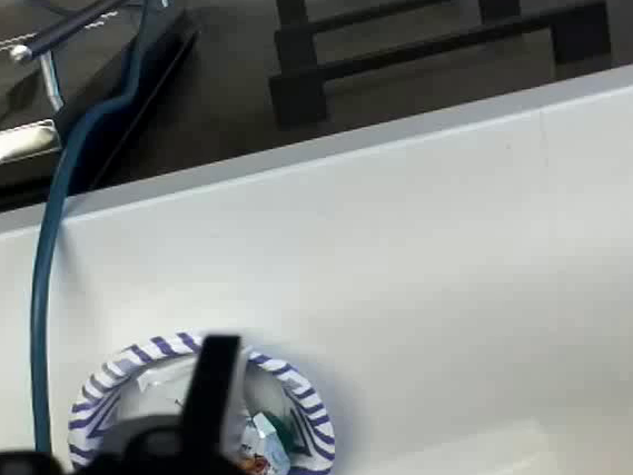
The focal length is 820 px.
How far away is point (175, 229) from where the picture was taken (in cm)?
44.6

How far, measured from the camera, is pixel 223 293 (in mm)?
460

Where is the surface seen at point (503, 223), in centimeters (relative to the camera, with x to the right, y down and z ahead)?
(10.3, -0.8, 45.2)

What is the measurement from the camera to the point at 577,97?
43.2cm

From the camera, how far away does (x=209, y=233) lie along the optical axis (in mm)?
447

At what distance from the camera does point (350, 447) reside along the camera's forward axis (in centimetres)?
50.1

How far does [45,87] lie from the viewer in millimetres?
575

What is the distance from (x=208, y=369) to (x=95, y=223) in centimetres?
32.5

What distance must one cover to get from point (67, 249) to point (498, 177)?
238 millimetres

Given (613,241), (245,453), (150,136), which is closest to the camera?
(245,453)

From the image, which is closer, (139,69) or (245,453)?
(245,453)

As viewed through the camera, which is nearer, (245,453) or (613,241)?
(245,453)

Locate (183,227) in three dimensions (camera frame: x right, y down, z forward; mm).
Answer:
(-73, -5, 446)

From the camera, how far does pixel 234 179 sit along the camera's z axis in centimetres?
43.9

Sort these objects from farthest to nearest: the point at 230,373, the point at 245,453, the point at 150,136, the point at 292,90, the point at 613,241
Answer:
1. the point at 150,136
2. the point at 292,90
3. the point at 613,241
4. the point at 245,453
5. the point at 230,373

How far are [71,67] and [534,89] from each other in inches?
14.78

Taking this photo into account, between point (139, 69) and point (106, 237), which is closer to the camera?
point (106, 237)

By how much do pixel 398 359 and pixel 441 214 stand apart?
0.09 meters

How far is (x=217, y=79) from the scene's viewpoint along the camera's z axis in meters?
0.88

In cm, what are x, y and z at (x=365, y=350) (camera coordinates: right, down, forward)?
(2.9, 6.7, 47.6)

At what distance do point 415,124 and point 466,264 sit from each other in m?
0.08

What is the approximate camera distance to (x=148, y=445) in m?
0.11

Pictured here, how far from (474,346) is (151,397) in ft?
0.62
